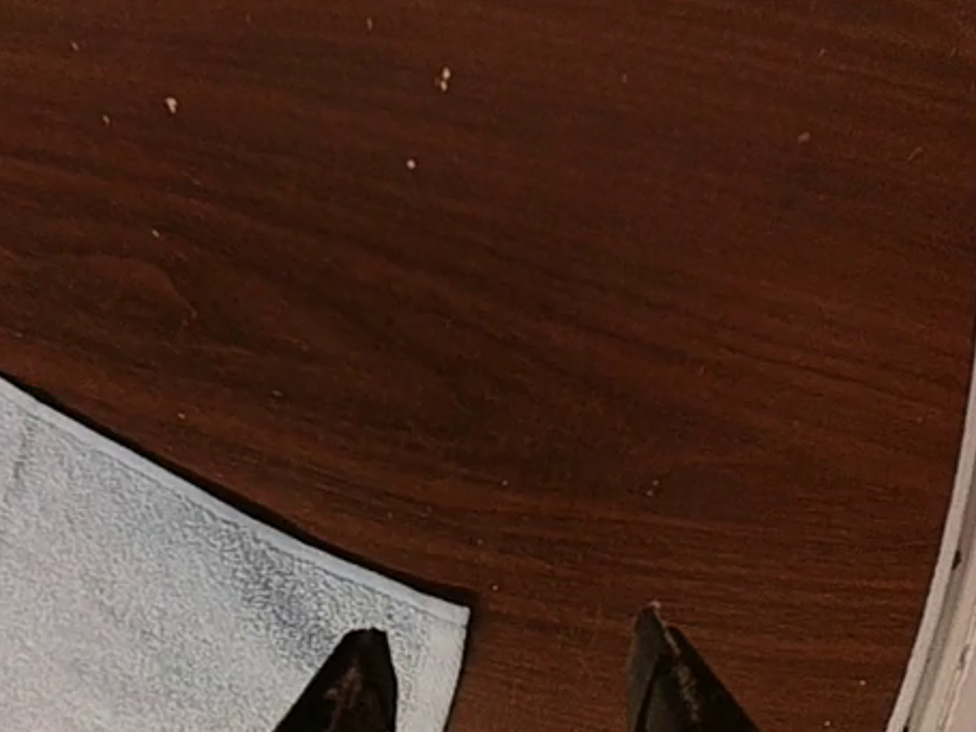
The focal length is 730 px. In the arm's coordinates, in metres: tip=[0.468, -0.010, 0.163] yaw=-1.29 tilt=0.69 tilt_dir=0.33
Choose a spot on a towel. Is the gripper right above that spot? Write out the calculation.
Towel: at (39, 612)
Spot straight below the gripper: (527, 557)
Gap right in the picture ≈ -0.194 m
Gap up in the picture ≈ -0.038 m
Picture right, in the arm's axes = (cos(yaw), sin(yaw)) = (cos(-1.29), sin(-1.29)) = (0.277, -0.961)
Picture up, in the arm's axes = (-sin(yaw), cos(yaw)) = (0.961, 0.277)
Move = gap right × picture right + gap up × picture up = -0.194 × (0.277, -0.961) + (-0.038) × (0.961, 0.277) = (-0.090, 0.176) m
Target = tip + move = (0.468, -0.010) + (-0.090, 0.176) = (0.378, 0.166) m
Length of the move = √((-0.090)² + 0.176²) = 0.198 m
Lined up (within 0.02 m)? 0.198 ≥ 0.02, so no
